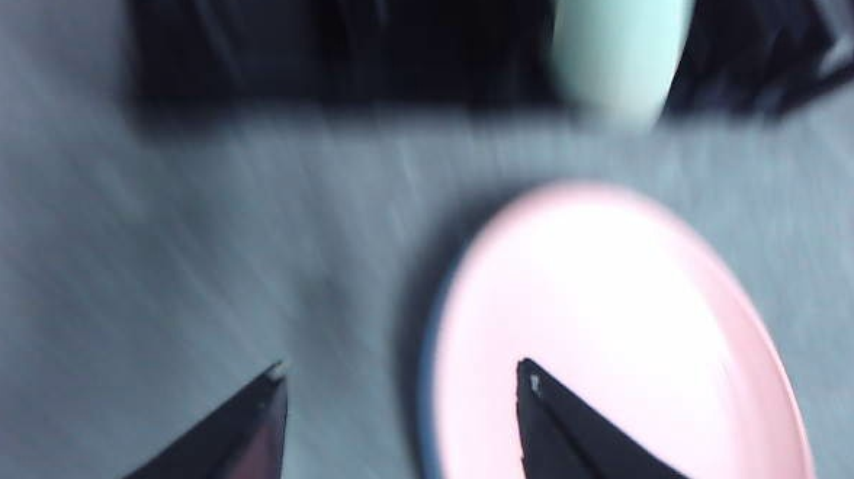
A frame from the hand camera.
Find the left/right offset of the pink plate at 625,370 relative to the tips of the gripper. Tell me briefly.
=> Roughly 0.106m right for the pink plate at 625,370.
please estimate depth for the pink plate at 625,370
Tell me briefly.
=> Around 0.319m.
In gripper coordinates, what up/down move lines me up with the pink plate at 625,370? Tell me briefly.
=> It's 0.107m down.
